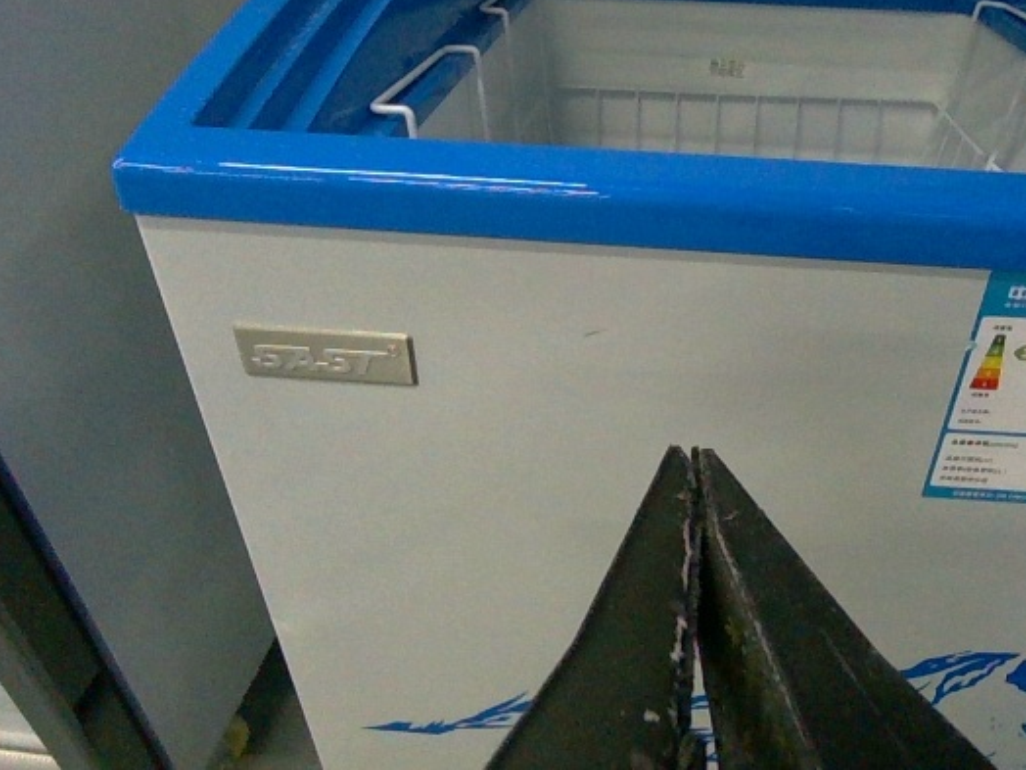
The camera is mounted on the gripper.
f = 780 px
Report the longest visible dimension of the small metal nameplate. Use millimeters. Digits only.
68

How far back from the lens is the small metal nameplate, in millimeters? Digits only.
294

